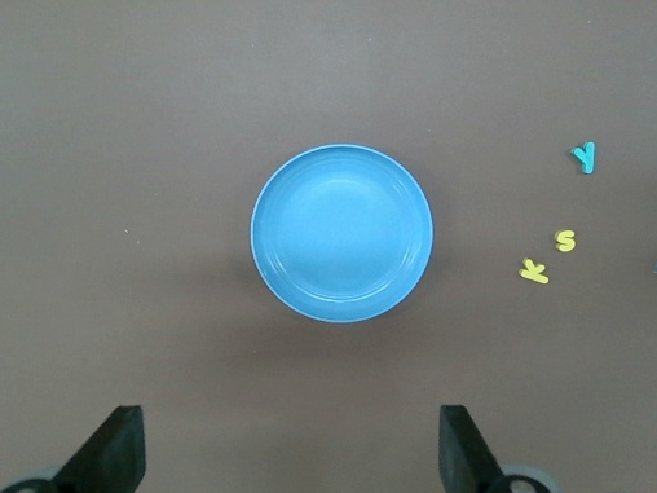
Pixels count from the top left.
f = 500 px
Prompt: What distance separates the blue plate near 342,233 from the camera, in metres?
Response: Depth: 0.563 m.

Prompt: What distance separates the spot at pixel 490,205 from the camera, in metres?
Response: The depth is 0.566 m.

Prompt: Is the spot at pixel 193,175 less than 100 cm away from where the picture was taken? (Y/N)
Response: Y.

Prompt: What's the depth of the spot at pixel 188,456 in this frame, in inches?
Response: Looks like 24.4 in.

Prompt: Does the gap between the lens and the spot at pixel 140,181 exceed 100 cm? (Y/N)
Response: N.

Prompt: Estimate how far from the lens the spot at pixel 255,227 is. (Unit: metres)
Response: It's roughly 0.540 m from the lens.

